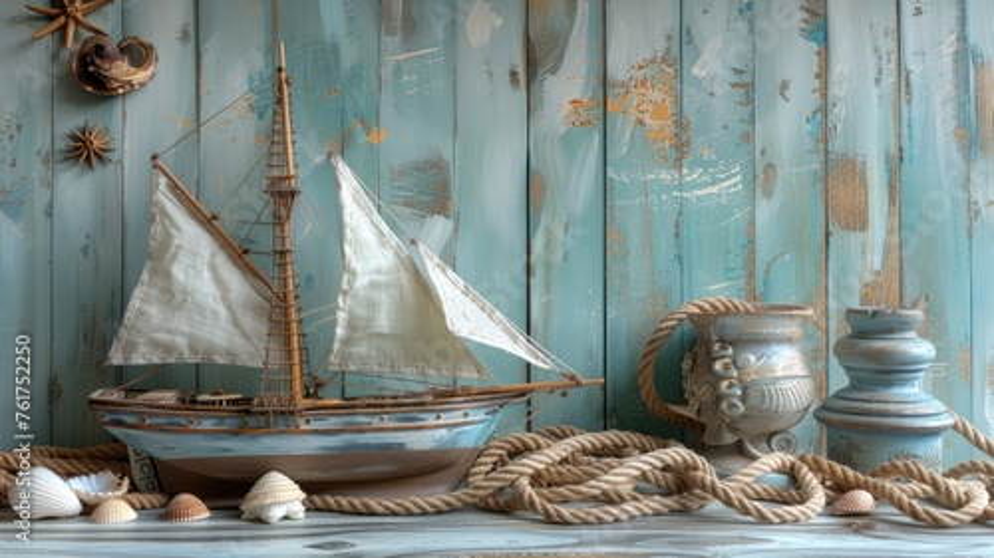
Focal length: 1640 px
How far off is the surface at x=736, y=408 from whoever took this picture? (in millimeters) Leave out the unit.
1408
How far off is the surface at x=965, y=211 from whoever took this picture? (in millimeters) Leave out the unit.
1535
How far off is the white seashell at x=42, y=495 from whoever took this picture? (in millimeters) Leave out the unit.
1320
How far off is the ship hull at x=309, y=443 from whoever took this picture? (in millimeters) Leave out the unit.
1348
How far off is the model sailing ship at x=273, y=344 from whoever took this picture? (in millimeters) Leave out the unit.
1407
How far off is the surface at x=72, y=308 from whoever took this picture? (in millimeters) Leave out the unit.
1479
